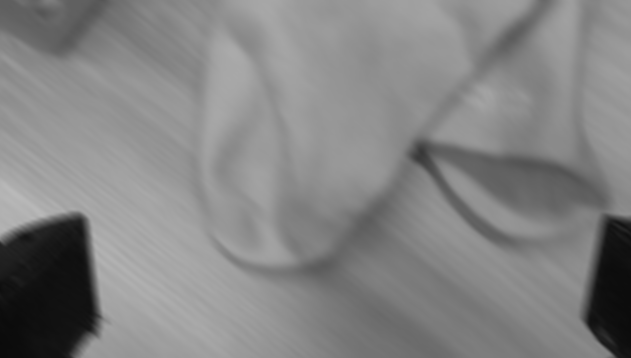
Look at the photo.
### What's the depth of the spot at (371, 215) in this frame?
approximately 17.9 cm

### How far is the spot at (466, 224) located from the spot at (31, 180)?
approximately 15.9 cm

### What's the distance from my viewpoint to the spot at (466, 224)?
approximately 17.8 cm

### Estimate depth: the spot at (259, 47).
approximately 18.6 cm

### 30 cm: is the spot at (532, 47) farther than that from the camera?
no

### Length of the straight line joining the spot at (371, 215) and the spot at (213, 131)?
approximately 6.4 cm

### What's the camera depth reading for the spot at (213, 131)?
approximately 18.3 cm

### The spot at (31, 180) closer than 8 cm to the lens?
no

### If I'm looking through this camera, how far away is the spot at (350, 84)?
approximately 18.3 cm

